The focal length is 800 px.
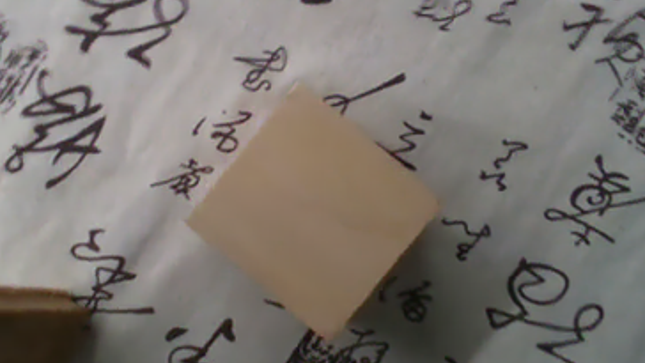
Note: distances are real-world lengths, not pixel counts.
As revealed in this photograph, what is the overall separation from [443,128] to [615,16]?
8.1 centimetres

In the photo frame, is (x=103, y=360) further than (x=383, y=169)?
Yes

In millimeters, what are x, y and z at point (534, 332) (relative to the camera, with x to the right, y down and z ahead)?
(83, 59, 324)

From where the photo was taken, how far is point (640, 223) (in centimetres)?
32.6

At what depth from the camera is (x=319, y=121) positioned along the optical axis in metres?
0.256

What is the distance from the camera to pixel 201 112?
311 mm

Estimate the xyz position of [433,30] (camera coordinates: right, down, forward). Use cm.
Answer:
(4.4, -5.9, 31.7)

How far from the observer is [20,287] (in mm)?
286

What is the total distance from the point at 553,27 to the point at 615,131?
0.158 feet

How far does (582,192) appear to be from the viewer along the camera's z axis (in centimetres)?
32.4

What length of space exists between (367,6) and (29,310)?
0.557 feet

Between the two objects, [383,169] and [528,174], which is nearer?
[383,169]

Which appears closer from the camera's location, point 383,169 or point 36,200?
point 383,169

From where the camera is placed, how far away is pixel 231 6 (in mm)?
311

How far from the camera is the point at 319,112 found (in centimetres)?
25.6

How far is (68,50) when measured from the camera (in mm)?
307

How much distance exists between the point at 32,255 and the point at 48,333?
3.5 centimetres

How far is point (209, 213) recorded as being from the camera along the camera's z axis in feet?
0.830

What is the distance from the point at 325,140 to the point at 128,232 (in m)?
0.100

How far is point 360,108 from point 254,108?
0.137 ft

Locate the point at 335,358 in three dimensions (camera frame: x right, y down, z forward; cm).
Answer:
(0.5, 7.0, 31.8)
